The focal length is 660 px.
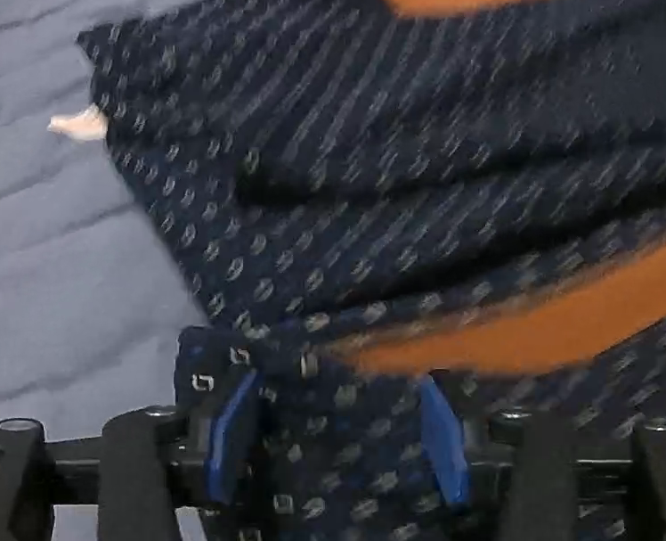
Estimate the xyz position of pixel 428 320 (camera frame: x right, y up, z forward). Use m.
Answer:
(0.030, -0.016, 0.208)

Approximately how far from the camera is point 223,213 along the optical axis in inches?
9.20

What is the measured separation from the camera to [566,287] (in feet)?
0.705

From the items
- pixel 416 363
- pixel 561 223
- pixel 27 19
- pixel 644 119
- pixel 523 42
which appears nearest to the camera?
pixel 416 363

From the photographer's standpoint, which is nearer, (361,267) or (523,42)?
(361,267)

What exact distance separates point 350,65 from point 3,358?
0.638 ft

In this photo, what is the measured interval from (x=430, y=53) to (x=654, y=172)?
12.1 centimetres

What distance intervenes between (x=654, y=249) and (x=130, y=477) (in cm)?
20.1

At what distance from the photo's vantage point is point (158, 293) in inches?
9.35

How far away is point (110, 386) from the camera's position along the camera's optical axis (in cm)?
21.2

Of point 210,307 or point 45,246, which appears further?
point 45,246

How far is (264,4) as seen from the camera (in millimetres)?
329

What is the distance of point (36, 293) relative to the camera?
23.8 centimetres

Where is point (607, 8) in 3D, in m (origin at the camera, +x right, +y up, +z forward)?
(0.153, 0.143, 0.327)

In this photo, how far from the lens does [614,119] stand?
0.256 m

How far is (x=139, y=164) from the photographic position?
10.19 inches

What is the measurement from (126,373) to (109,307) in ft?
0.100

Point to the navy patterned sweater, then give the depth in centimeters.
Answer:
[500,132], 25.3 centimeters
